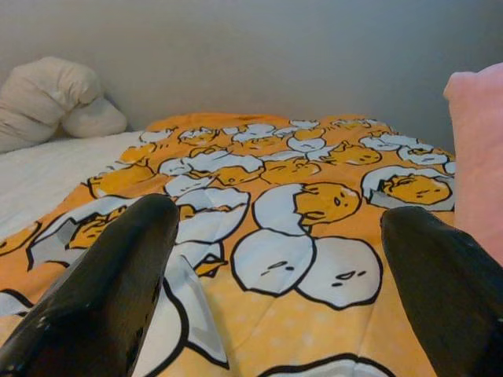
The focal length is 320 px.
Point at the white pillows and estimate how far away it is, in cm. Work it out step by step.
Pixel: (55, 101)
Opposite edges: (50, 57), (62, 129)
Span in pixels = √((62 − 50)² + (129 − 57)²) = 73 px
True span ≈ 23.5 cm
Depth = focal length × true span ÷ span in pixels = 320 × 23.5 ÷ 73 = 103.0 cm
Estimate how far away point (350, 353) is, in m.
0.255
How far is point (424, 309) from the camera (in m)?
0.077
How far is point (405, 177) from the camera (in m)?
0.599
